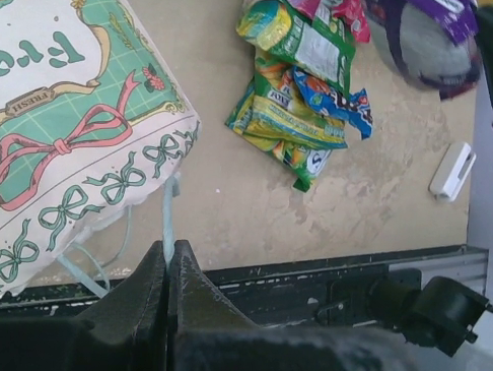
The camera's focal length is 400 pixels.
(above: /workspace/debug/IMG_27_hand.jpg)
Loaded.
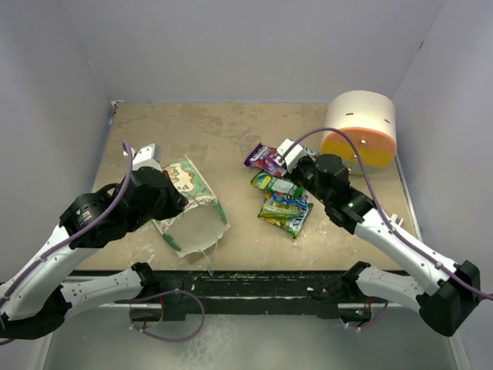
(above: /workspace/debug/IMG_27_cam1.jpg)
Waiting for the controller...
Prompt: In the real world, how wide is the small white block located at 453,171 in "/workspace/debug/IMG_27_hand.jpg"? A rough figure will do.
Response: About 5 cm.

